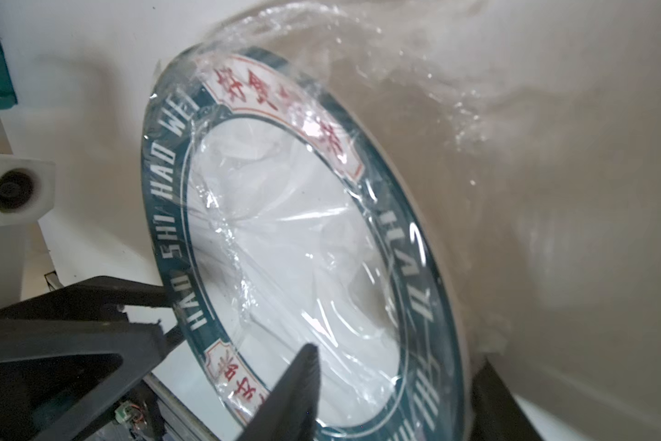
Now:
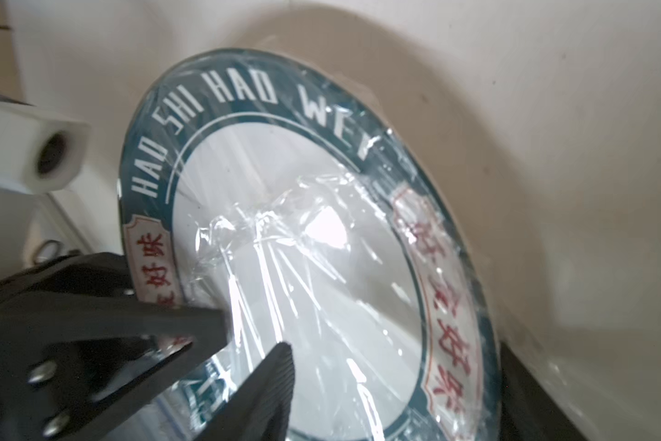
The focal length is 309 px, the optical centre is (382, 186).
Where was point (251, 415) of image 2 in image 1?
on the gripper
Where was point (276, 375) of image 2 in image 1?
on the gripper
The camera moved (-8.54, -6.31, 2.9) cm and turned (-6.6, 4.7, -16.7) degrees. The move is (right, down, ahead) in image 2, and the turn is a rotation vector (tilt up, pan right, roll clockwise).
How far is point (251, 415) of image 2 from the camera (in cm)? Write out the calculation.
Match in image 1: it moves with the camera, so can't triangulate
Estimated depth ~ 7.0 cm
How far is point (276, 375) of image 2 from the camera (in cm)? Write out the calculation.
Match in image 1: it moves with the camera, so can't triangulate
Estimated depth ~ 8.4 cm
